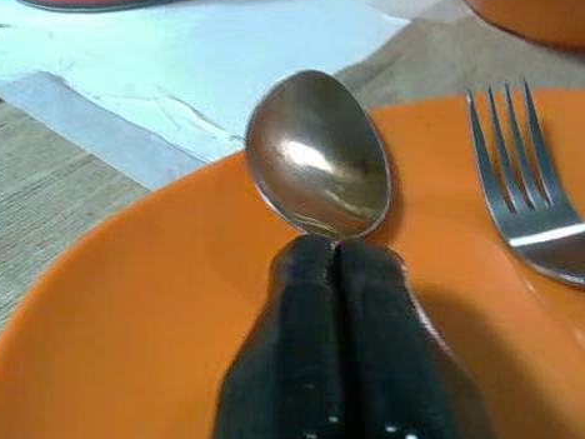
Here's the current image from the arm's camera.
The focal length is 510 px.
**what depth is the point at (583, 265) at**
about 12.5 centimeters

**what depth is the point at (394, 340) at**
about 6.6 centimeters

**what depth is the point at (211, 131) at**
about 17.6 centimeters

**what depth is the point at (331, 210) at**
about 13.9 centimeters

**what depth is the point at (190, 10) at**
about 24.1 centimeters

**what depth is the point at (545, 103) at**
about 16.4 centimeters

